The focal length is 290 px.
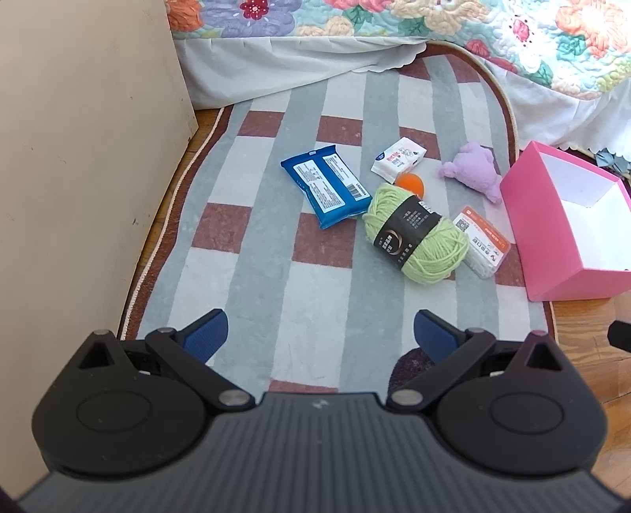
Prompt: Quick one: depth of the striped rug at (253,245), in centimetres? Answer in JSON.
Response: {"result_cm": 35.1}

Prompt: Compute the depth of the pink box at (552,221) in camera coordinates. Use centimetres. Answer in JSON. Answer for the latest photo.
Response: {"result_cm": 28.8}

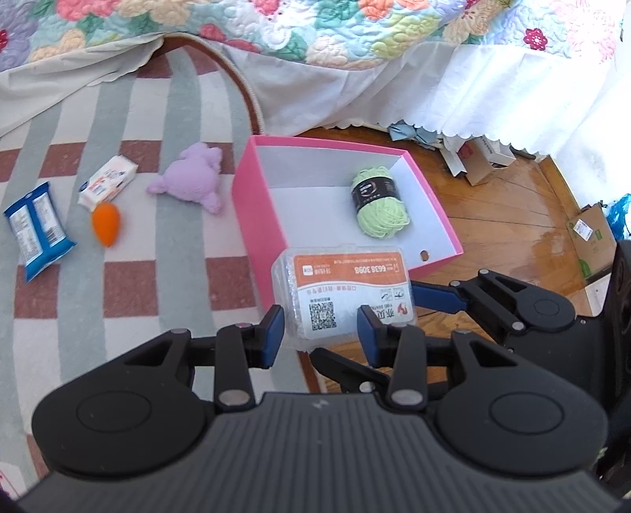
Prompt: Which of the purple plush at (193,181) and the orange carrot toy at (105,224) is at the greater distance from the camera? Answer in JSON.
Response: {"result": "purple plush"}

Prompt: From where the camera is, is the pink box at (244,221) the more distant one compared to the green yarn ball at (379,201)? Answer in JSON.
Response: {"result": false}

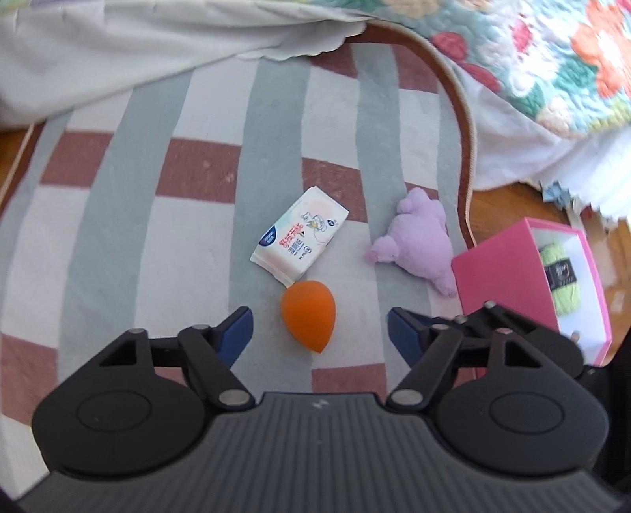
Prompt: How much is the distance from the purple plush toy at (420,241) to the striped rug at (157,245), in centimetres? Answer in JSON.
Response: {"result_cm": 22.7}

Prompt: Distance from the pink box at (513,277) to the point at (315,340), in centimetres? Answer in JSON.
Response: {"result_cm": 19.7}

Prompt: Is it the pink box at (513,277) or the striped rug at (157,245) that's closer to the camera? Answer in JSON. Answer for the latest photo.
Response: {"result": "striped rug"}

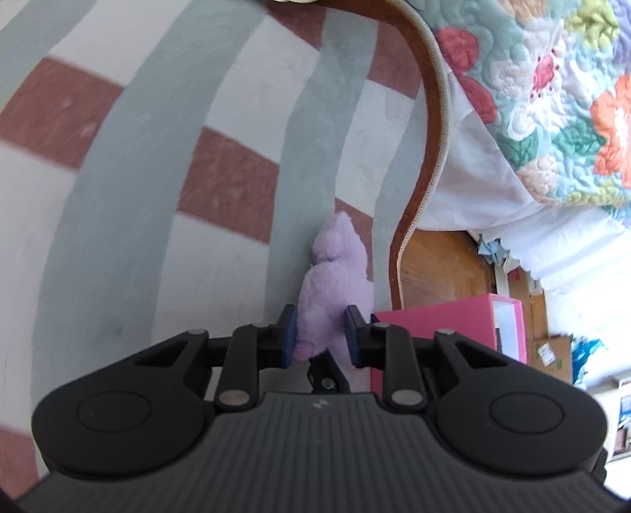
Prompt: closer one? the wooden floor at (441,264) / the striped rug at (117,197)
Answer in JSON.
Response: {"result": "striped rug"}

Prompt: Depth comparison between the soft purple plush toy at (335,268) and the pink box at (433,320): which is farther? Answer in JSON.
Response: {"result": "pink box"}

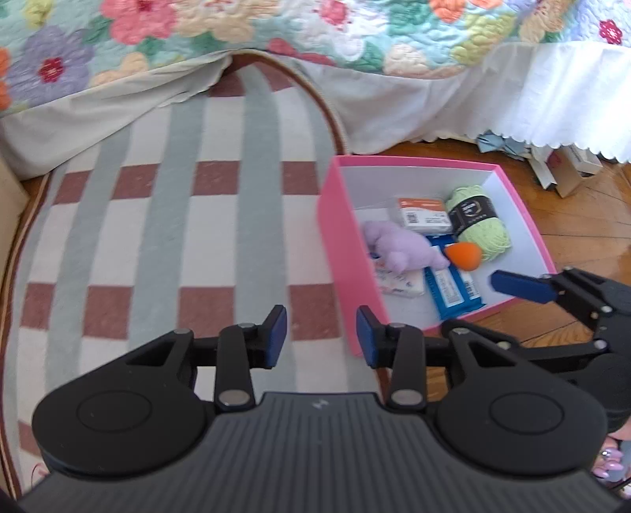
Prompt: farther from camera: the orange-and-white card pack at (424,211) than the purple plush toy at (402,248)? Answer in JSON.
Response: {"result": true}

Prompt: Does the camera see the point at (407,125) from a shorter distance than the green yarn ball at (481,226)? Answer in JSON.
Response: {"result": false}

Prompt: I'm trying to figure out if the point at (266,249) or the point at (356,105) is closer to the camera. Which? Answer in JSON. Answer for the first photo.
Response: {"result": "point at (266,249)"}

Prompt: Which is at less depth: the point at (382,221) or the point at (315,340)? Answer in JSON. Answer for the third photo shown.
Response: {"result": "point at (315,340)"}

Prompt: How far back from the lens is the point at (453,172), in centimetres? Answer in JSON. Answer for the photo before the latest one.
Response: {"result_cm": 30.1}

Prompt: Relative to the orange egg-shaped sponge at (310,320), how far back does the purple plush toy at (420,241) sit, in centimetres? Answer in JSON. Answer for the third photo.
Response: {"result_cm": 6.5}

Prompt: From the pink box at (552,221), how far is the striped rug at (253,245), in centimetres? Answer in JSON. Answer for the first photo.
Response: {"result_cm": 38.4}

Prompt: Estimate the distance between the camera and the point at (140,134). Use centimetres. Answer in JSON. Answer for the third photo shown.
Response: {"result_cm": 23.3}

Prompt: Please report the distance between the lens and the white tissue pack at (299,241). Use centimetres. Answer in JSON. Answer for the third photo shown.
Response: {"result_cm": 23.0}

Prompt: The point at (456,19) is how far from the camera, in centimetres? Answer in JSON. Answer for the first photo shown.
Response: {"result_cm": 33.1}

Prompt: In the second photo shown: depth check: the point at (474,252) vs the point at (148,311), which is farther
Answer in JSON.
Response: {"result": "point at (474,252)"}

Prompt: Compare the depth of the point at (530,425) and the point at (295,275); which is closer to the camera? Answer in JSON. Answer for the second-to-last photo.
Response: {"result": "point at (530,425)"}

